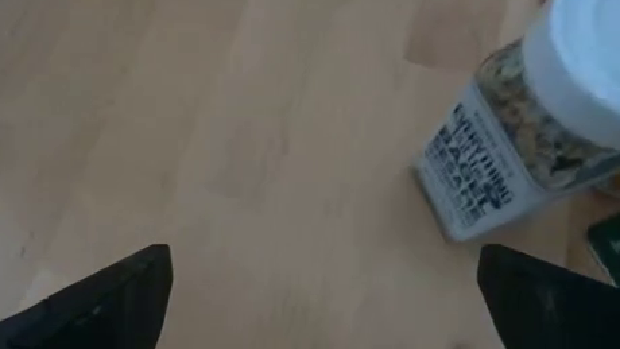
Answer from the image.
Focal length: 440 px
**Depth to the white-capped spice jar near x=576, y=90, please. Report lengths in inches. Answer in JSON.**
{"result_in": 4}

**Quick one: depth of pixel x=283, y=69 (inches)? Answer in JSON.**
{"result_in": 9}

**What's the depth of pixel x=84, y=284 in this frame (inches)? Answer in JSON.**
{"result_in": 3}

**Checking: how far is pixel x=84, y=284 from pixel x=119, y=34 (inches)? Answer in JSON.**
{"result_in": 7}

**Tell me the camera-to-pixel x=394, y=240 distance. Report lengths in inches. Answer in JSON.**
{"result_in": 7}

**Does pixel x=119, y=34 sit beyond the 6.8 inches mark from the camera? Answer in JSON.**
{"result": true}

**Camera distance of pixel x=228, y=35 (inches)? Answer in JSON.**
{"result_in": 9}

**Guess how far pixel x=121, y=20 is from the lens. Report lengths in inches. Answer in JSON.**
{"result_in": 9}

